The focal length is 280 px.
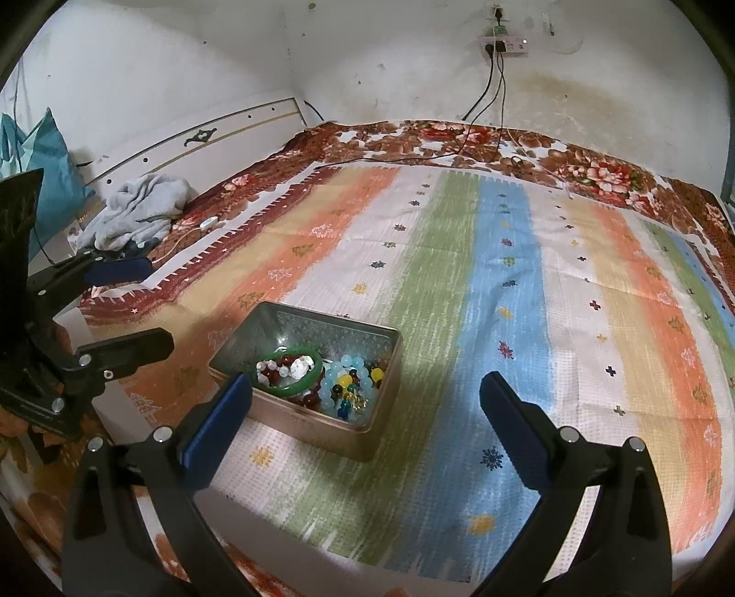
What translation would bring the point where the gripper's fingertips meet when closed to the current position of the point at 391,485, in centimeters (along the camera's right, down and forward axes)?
(1.7, 11.0, 5.5)

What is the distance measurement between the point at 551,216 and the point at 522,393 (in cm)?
45.2

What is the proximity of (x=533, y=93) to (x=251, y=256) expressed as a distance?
1.121 m

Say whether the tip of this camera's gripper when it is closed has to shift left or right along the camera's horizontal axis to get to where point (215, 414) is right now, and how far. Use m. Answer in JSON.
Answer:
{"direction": "left", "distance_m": 0.050}

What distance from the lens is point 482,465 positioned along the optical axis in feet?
0.603

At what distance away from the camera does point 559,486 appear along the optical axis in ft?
0.154

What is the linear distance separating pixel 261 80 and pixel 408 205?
103.8 centimetres

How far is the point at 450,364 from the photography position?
270 millimetres

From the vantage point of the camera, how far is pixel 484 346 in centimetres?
27.8

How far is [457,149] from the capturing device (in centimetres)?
84.0

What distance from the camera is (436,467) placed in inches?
7.43

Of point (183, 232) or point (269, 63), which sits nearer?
point (183, 232)

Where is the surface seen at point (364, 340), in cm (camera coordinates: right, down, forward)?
(-0.3, 3.8, 24.6)

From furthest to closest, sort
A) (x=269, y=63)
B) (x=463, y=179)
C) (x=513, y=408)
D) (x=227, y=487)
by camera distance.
(x=269, y=63), (x=463, y=179), (x=227, y=487), (x=513, y=408)

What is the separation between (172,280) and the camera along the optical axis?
0.409 m

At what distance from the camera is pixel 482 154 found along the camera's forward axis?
2.626ft

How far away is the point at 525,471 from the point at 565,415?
0.653 ft

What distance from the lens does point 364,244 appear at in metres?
0.455

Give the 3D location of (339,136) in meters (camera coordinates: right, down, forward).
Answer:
(-0.114, -0.651, 1.007)

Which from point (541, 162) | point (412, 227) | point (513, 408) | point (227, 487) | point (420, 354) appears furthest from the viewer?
point (541, 162)

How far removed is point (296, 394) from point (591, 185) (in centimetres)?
98.3

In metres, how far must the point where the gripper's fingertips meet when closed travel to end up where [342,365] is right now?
0.147

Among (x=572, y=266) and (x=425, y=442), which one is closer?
(x=425, y=442)

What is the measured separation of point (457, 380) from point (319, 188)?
585 mm

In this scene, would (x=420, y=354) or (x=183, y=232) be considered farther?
(x=183, y=232)

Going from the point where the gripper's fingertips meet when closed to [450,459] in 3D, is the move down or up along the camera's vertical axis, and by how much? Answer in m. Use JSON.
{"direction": "down", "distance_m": 0.094}

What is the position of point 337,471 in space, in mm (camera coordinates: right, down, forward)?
(-24, 143, 199)
